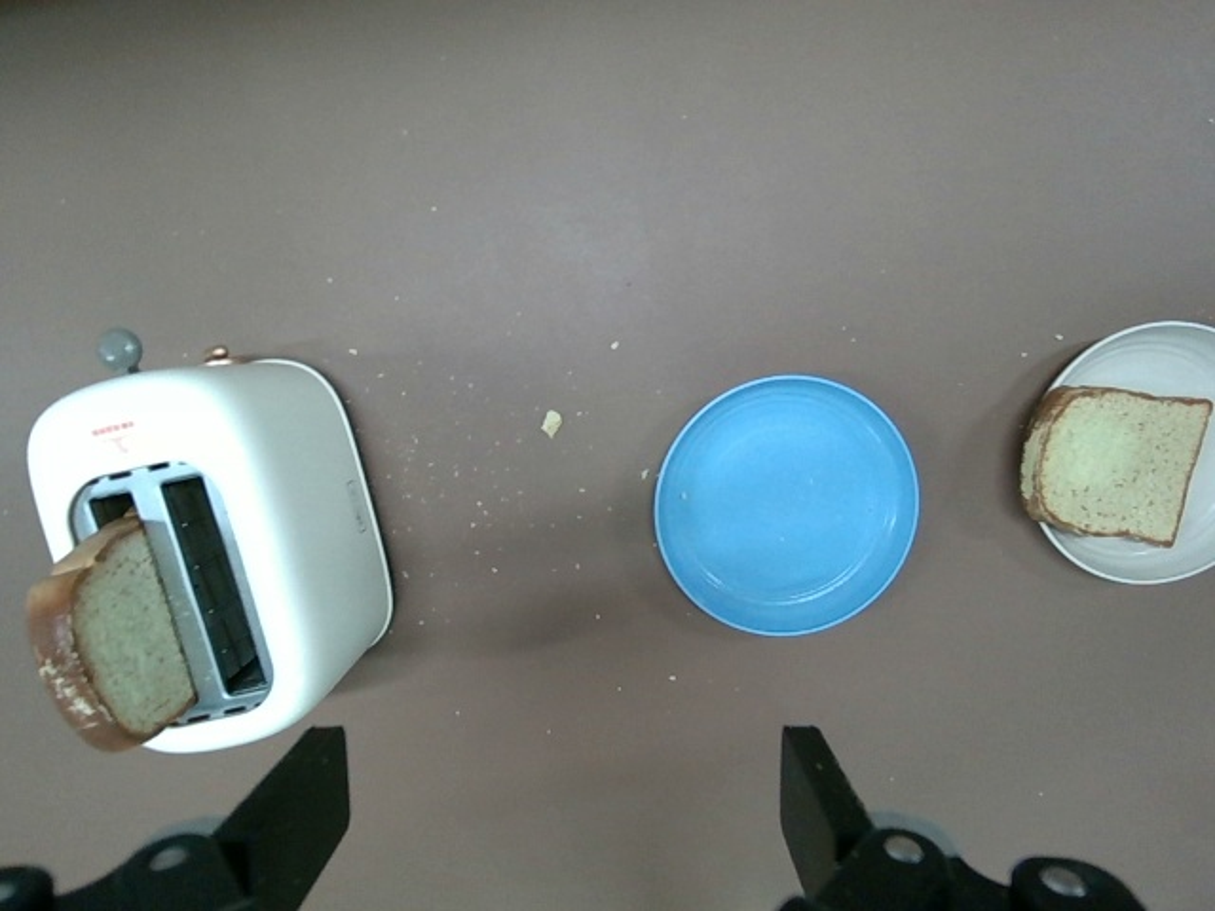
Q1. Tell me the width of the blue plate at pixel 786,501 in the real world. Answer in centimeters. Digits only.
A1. 19.9

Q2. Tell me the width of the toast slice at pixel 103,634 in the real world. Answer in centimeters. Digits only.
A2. 7.5

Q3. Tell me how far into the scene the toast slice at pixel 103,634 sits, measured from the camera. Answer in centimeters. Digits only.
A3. 36.1

